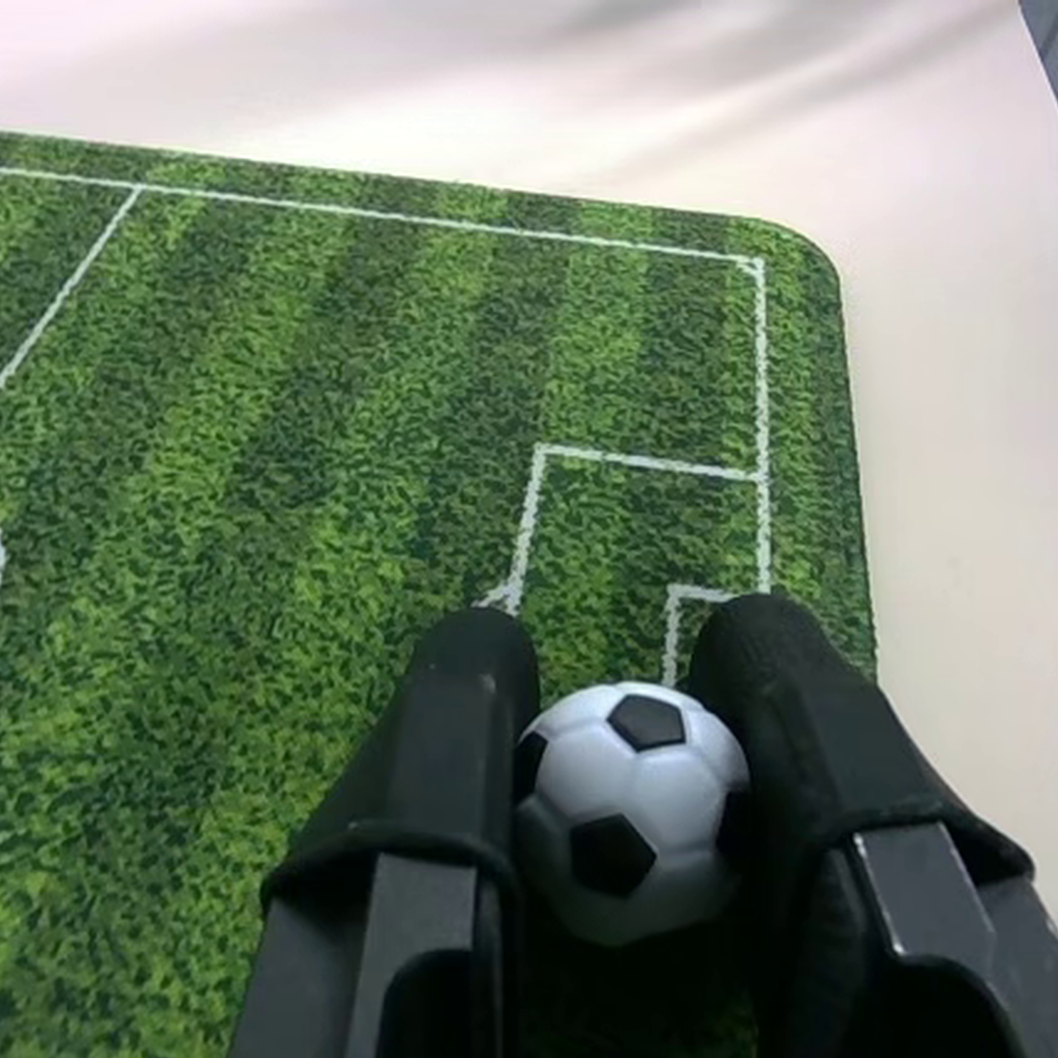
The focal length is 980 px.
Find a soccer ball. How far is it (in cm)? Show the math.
Location: (628, 813)
Endpoints: (633, 682), (633, 942)
Size in the image = 942 - 682 = 260 px
Physical size ≈ 2.1 cm
Distance = focal length · physical size / size in the image = 980 · 2.1 / 260 = 7.9 cm
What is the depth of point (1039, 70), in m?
0.196
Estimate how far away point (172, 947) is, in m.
0.086
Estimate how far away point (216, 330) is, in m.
0.141
